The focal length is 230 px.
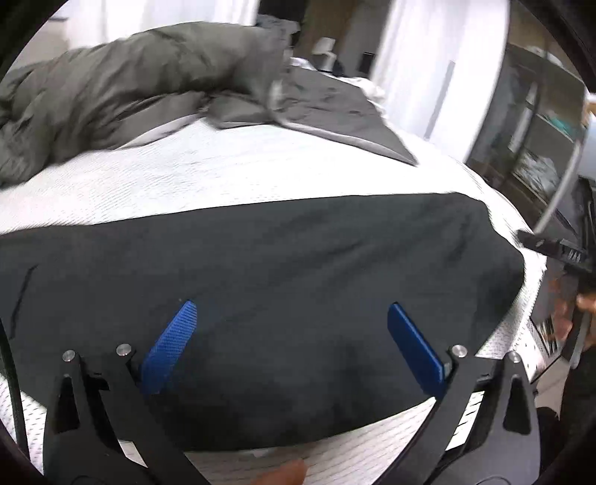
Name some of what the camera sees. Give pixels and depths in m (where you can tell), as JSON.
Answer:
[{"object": "bed", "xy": [238, 175], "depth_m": 0.384}, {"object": "dark glass cabinet", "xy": [540, 149]}, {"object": "rumpled grey-green duvet", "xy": [123, 90], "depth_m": 0.352}, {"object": "black pants", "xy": [283, 269], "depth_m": 0.219}]

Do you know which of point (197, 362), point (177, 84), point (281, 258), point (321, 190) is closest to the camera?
point (197, 362)

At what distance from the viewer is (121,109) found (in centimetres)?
37.6

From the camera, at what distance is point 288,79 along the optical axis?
0.666 m

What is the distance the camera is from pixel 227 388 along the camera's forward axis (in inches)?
5.12

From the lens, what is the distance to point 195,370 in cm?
13.4

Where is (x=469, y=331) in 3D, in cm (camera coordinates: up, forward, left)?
(-10.8, 18.4, -20.5)

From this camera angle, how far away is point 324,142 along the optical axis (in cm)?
59.6

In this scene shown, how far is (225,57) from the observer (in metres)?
0.526

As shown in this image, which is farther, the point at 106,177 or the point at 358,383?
the point at 106,177

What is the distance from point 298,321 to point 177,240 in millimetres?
148

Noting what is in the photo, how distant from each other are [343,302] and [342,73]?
329.3cm

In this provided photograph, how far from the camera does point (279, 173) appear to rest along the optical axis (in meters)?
0.413

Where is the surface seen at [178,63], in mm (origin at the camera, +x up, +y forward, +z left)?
(495, 457, 320)

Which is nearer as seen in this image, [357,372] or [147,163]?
[357,372]

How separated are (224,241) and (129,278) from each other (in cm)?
10.7

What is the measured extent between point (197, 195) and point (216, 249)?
0.140m

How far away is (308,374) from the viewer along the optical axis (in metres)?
0.150
